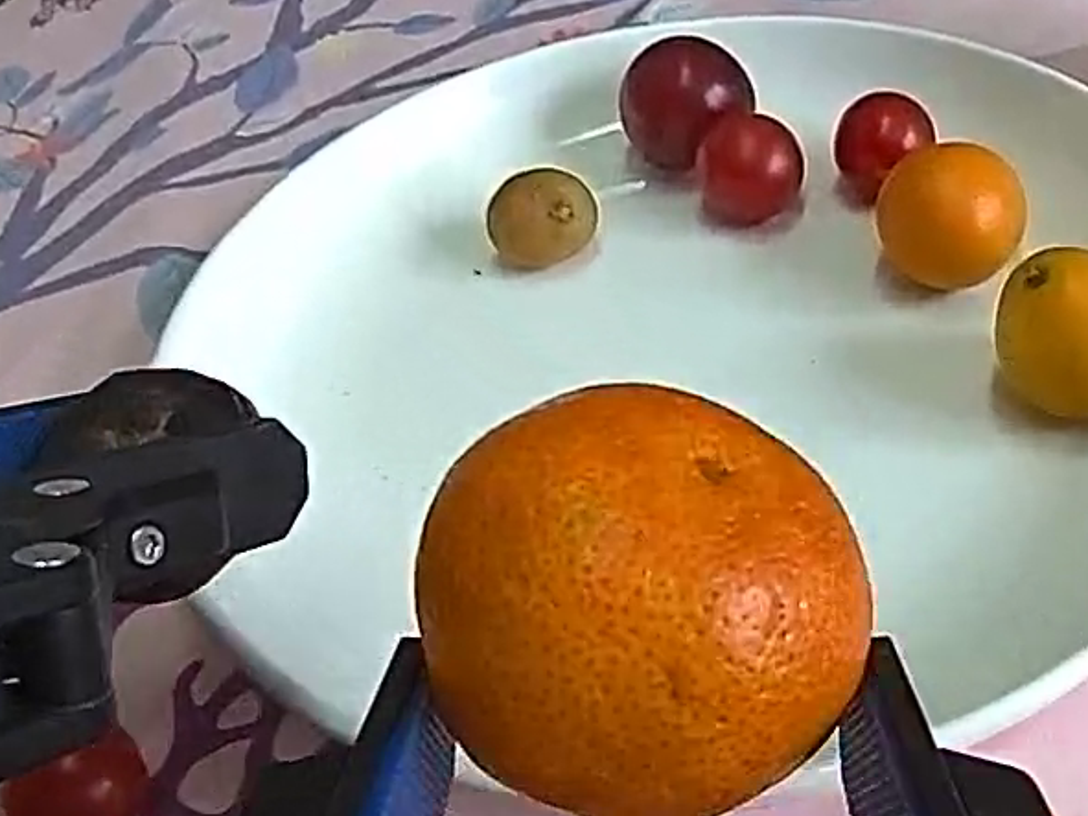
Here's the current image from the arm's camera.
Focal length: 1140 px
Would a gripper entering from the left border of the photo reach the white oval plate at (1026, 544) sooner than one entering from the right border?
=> No.
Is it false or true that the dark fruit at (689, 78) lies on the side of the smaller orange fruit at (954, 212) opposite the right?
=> True.
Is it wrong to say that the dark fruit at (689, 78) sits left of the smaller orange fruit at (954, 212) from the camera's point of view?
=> No.
